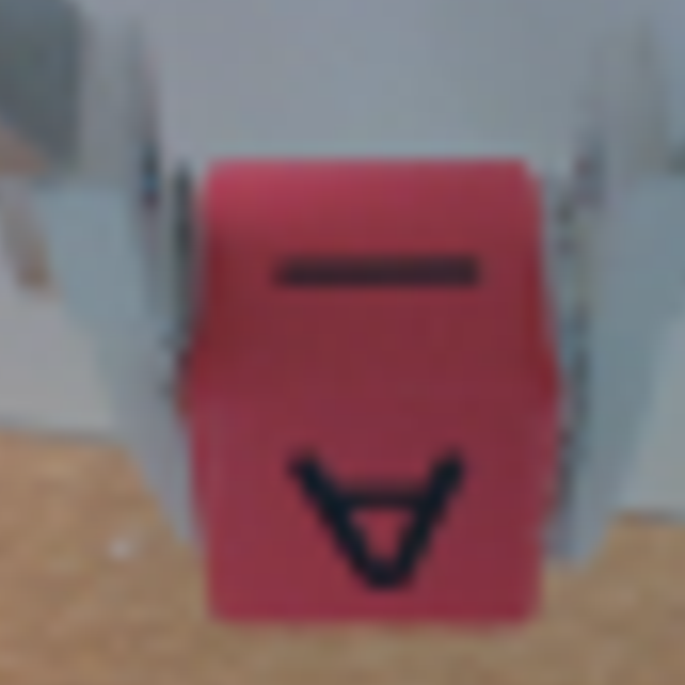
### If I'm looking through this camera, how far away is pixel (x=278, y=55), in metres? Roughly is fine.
0.48 metres

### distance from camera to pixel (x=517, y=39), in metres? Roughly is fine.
0.46 metres

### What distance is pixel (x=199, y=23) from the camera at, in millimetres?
473 millimetres

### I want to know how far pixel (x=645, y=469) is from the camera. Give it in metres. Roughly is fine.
0.56 metres

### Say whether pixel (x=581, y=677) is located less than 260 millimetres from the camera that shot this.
No

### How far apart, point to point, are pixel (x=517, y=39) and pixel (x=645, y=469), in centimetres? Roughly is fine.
17 centimetres

